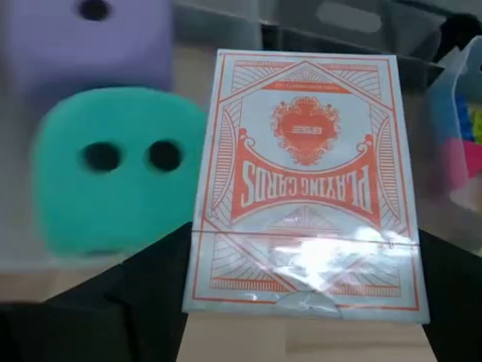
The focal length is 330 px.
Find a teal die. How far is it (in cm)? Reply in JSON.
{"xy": [112, 172], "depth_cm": 14.7}
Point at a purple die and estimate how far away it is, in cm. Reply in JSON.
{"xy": [112, 40], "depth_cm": 16.8}
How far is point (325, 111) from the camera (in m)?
0.104
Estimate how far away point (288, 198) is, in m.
0.095
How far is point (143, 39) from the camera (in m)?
0.173
